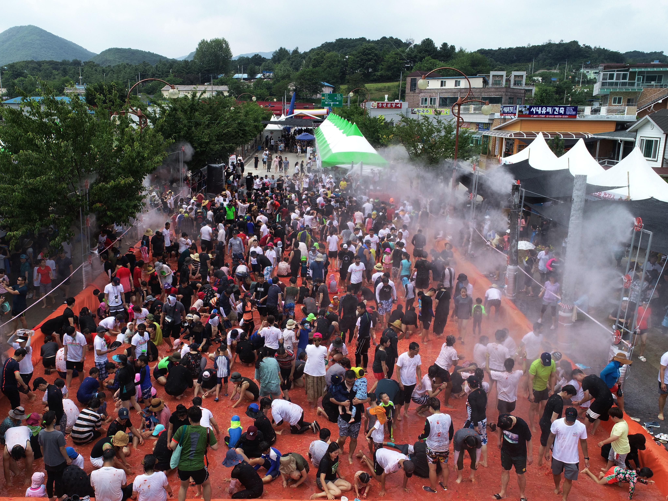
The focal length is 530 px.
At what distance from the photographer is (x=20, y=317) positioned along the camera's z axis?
32.2ft

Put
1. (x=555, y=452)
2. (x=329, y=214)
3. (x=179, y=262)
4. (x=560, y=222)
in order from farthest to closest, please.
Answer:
1. (x=329, y=214)
2. (x=560, y=222)
3. (x=179, y=262)
4. (x=555, y=452)

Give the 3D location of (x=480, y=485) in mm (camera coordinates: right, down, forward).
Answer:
(1825, 2953, 6771)

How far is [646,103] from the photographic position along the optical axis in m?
44.3

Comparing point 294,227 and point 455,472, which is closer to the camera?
point 455,472

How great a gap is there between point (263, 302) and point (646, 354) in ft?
24.9

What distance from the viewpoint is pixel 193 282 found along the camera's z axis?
1143 cm

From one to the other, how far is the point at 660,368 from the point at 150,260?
38.5ft

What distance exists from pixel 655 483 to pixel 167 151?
17641mm

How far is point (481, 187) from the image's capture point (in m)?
21.6

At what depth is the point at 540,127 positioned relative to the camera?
39745mm

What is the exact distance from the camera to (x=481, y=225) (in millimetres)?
18303

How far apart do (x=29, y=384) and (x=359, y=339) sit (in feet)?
17.7

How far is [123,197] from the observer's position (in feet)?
41.5

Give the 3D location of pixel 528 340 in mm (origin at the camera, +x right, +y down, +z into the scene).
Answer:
(3216, 1491, 9038)

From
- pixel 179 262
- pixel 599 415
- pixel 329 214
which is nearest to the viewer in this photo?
pixel 599 415

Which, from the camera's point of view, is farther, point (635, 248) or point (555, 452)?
point (635, 248)

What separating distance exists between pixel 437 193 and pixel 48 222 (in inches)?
647

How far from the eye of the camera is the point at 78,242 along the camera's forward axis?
12.2 meters

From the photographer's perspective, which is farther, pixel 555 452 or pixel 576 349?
pixel 576 349

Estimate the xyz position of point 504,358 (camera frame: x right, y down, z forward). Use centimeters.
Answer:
(255, 163, 818)

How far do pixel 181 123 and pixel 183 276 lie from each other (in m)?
12.9

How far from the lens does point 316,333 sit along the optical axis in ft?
29.9
